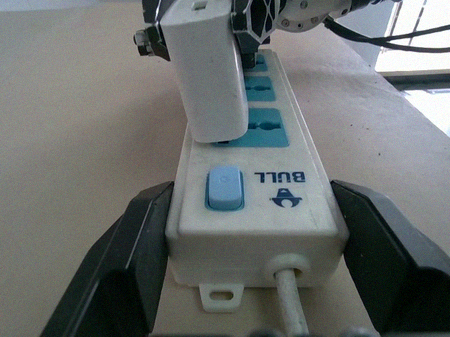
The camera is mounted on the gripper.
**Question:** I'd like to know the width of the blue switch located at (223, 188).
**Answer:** 0.012 m

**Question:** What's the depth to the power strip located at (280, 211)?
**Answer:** 0.090 m

